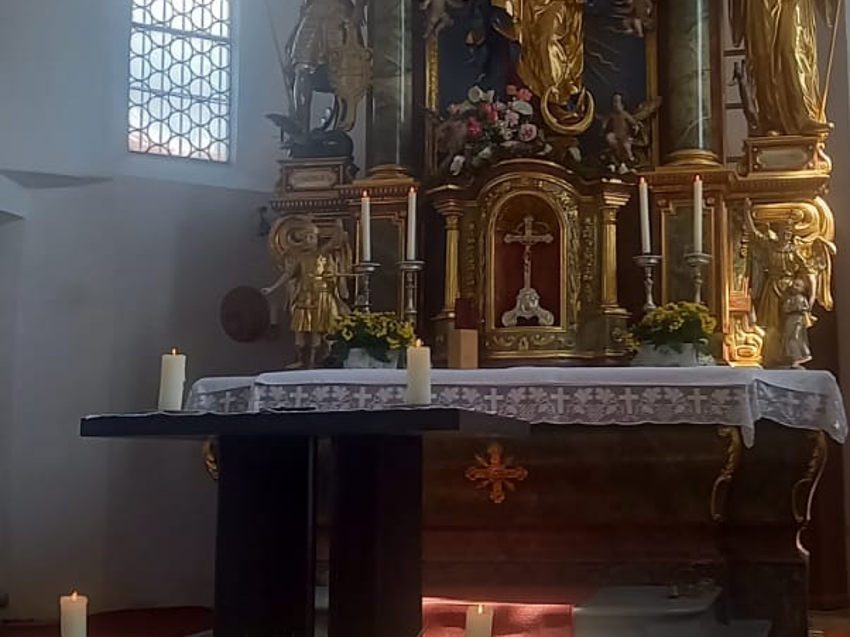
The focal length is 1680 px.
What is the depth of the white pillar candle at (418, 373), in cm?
568.8
